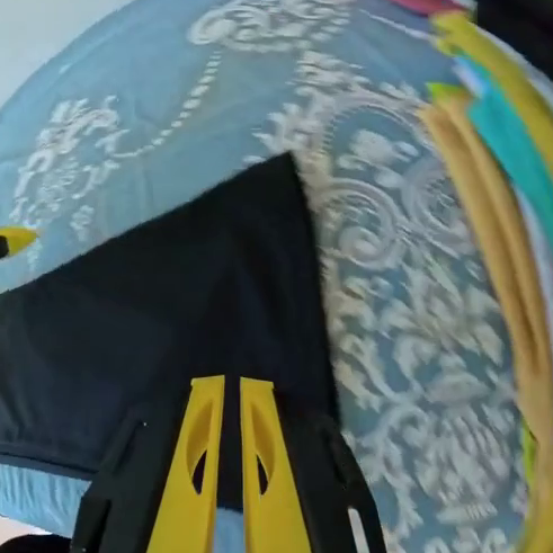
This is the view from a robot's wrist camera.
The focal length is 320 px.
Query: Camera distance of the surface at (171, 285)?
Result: Around 0.276 m.
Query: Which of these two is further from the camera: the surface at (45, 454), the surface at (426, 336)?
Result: The surface at (45, 454).
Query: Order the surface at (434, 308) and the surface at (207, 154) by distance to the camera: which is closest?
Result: The surface at (434, 308).
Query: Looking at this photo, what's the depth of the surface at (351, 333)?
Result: Around 0.225 m.
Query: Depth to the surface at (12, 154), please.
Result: Around 0.503 m.
